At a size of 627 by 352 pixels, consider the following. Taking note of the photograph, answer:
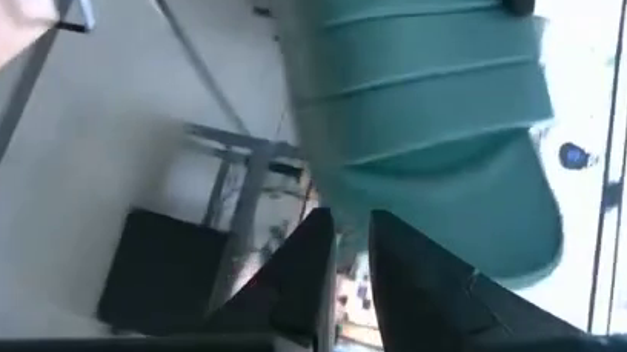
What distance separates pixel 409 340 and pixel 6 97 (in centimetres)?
189.1

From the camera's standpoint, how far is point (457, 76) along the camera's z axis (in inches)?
7.21

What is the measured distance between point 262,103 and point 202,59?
4.319ft

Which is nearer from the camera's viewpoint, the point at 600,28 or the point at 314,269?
the point at 314,269

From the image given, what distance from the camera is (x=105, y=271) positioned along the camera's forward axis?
2.53 m

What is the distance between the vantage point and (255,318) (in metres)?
0.06

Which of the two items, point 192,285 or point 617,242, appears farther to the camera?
point 617,242

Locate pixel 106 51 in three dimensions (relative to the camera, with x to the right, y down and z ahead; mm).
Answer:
(-879, -531, 2099)

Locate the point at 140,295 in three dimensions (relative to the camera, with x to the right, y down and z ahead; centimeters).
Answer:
(-85.7, 59.0, 252.7)

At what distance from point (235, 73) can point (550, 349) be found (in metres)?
3.63

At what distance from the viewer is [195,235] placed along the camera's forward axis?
2548mm

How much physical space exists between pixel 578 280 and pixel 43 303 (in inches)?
114.93

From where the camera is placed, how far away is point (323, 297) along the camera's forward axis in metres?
0.07

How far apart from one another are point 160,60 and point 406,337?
2.68 meters

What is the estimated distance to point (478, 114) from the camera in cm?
18.3

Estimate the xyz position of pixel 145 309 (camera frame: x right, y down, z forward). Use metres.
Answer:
(-0.828, 0.653, 2.512)

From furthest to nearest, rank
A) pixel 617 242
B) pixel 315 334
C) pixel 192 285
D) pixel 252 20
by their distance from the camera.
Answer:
pixel 252 20, pixel 617 242, pixel 192 285, pixel 315 334

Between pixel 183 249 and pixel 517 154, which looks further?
pixel 183 249

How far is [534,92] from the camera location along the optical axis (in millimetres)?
192

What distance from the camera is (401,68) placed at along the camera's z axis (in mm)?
177

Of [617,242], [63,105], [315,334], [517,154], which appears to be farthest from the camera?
[617,242]

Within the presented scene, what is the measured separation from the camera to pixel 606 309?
300.7 cm

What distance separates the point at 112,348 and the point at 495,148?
0.18 metres
